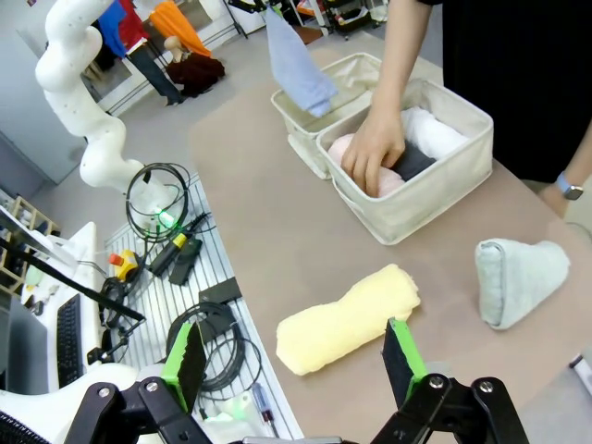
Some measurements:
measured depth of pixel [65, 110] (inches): 29
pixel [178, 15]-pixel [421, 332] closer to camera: pixel [421, 332]
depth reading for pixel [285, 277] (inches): 26
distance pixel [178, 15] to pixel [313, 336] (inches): 146
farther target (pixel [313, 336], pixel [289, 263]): pixel [289, 263]
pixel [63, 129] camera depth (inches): 137
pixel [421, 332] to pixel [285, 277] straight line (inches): 11
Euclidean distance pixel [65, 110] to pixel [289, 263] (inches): 29
